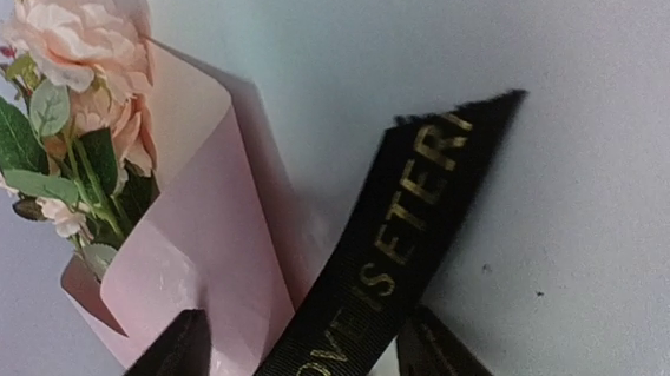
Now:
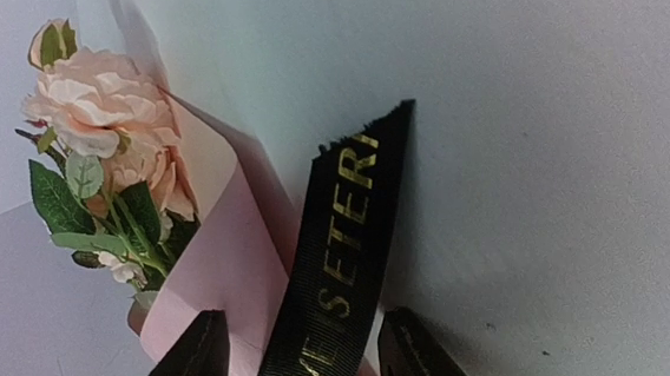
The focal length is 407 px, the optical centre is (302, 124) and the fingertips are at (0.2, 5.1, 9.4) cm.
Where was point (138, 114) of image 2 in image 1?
[117, 53]
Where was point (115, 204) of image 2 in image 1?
[73, 147]
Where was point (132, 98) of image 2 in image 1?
[115, 35]
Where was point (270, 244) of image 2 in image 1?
[258, 206]
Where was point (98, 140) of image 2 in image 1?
[73, 72]
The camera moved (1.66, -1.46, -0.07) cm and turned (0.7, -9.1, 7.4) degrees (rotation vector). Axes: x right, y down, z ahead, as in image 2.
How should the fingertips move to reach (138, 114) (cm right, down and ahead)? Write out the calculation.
In image 1: (117, 53)
Lens distortion: too large to triangulate
Estimated depth ≈ 16.9 cm
Right of the camera ≈ -7.2 cm
Down from the camera ≈ -0.4 cm
From the fingertips = (right, down, depth) − fingertips = (-7.2, -0.4, 16.9) − (0.2, 5.1, 9.4) = (-7.4, -5.5, 7.5) cm
Would the fingertips close on that exact spot? no
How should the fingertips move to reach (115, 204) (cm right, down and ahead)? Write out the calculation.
In image 1: (73, 147)
Lens distortion: too large to triangulate
Estimated depth ≈ 18.8 cm
Right of the camera ≈ -9.5 cm
Down from the camera ≈ 4.0 cm
From the fingertips = (right, down, depth) − fingertips = (-9.5, 4.0, 18.8) − (0.2, 5.1, 9.4) = (-9.7, -1.1, 9.4) cm
Would the fingertips close on that exact spot? no
